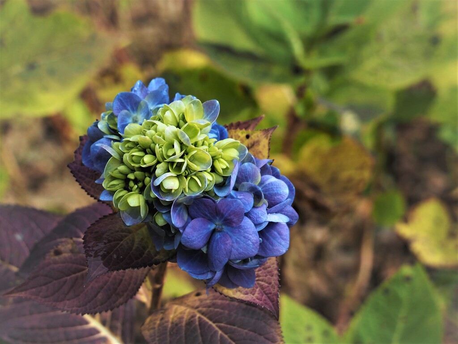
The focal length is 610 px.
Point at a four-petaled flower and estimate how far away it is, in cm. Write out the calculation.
Pixel: (221, 231)
Opposite edges: (188, 210), (255, 253)
Apparent size = √((255 - 188)² + (253 - 210)²) = 80 px
True size ≈ 3.5 cm
Depth = focal length · true size / apparent size = 610 · 3.5 / 80 = 26.7 cm
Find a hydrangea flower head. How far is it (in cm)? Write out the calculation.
Pixel: (190, 184)
Opposite edges: (106, 107), (274, 255)
Apparent size = √((274 - 106)² + (255 - 107)²) = 224 px
True size ≈ 10.0 cm
Depth = focal length · true size / apparent size = 610 · 10.0 / 224 = 27.2 cm
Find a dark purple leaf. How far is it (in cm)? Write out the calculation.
Pixel: (72, 285)
Opposite edges: (7, 292), (137, 288)
Apparent size = √((137 - 7)² + (292 - 288)²) = 130 px
True size ≈ 6.5 cm
Depth = focal length · true size / apparent size = 610 · 6.5 / 130 = 30.5 cm
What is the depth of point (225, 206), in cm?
26.5
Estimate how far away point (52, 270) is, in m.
0.304
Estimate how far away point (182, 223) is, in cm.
26.3
